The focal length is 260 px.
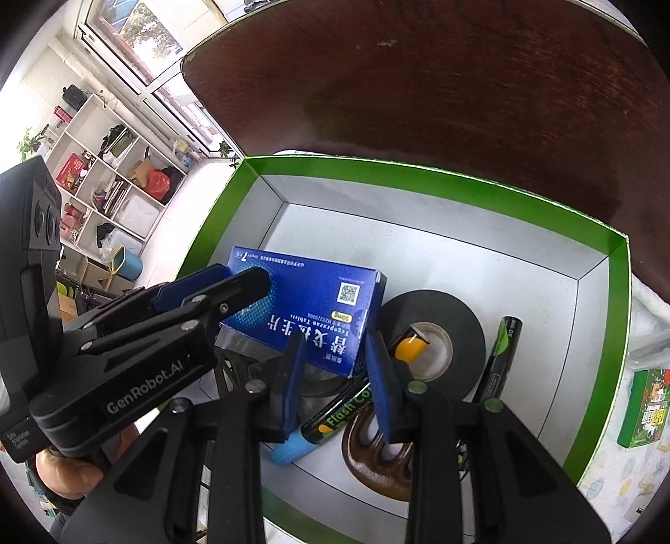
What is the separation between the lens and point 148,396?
70 millimetres

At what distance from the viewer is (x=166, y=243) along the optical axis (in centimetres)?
147.3

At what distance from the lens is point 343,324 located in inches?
5.17

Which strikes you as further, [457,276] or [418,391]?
[457,276]

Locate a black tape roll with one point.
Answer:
(461, 327)

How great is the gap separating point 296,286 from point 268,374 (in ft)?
0.22

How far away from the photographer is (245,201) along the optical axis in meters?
0.21

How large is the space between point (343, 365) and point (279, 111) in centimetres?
19.8

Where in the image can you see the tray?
(419, 176)

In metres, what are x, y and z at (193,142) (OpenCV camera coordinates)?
(-1.082, -1.018, 1.559)

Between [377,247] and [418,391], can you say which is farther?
[377,247]

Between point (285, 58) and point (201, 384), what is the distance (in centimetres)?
27.2

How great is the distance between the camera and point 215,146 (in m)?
1.57

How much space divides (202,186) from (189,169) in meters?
0.37

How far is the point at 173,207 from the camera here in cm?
159.5

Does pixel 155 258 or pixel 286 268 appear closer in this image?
pixel 286 268

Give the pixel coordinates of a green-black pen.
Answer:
[505, 352]

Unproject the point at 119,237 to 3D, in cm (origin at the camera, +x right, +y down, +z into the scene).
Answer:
(-162.1, -28.6, 141.2)

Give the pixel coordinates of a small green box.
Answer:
[645,410]

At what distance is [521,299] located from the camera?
0.488 feet

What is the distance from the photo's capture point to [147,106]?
1.14 metres
